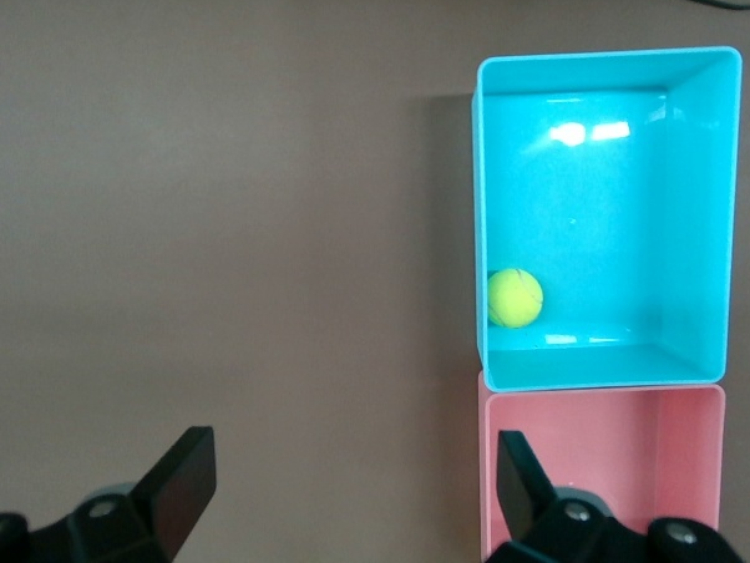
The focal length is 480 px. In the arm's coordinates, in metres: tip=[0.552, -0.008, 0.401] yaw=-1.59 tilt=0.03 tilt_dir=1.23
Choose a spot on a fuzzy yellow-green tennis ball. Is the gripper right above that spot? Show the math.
Fuzzy yellow-green tennis ball: at (515, 289)
Going straight down, the gripper lands at: (390, 281)
Gap right in the image ≈ 0.131 m
Gap up in the image ≈ -0.002 m
Image right, in the arm's axes = (cos(yaw), sin(yaw)) = (cos(-1.59), sin(-1.59)) = (-0.019, -1.000)
Image up, in the arm's axes = (-sin(yaw), cos(yaw)) = (1.000, -0.019)
Move = gap right · image right + gap up · image up = 0.131 · (-0.019, -1.000) + (-0.002) · (1.000, -0.019) = (-0.004, -0.131) m
New position = tip + move = (0.552, -0.008) + (-0.004, -0.131) = (0.548, -0.139) m
Distance to move = √((-0.004)² + (-0.131)²) = 0.131 m
Lined up (within 0.02 m)? 0.131 ≥ 0.02, so no
